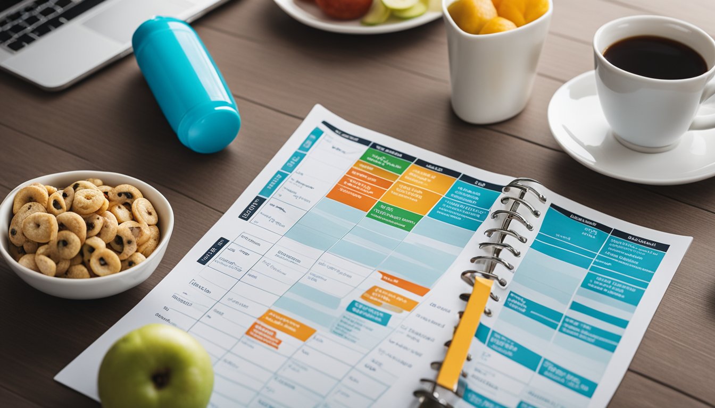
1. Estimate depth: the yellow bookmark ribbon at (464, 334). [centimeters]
57.3 centimeters.
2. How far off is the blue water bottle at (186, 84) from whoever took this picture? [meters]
0.683 meters.
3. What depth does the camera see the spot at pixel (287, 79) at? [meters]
0.769 meters.
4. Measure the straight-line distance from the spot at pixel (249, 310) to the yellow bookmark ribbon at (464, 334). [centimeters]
13.4 centimeters.
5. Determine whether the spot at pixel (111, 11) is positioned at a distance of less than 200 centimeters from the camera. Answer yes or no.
Yes.
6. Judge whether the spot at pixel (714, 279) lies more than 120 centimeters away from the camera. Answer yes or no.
No.
